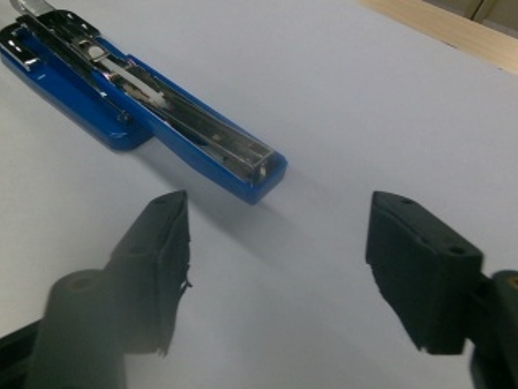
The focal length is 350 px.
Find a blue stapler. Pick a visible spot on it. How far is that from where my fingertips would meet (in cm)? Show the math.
Where the fingertips would meet: at (274, 214), depth ≈ 11.2 cm
Blue stapler: at (122, 101), depth ≈ 17.9 cm
Forward = object depth − fingertip depth = 17.9 − 11.2 = 6.7 cm
Right of the fingertips ≈ -7.3 cm
Down from the fingertips ≈ -5.4 cm
Distance = √(forward² + right² + down²) = √(6.7² + (-7.3)² + (-5.4)²) = 11.3 cm
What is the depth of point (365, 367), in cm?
13.9
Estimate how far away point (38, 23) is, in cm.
20.9
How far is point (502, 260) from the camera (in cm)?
17.0
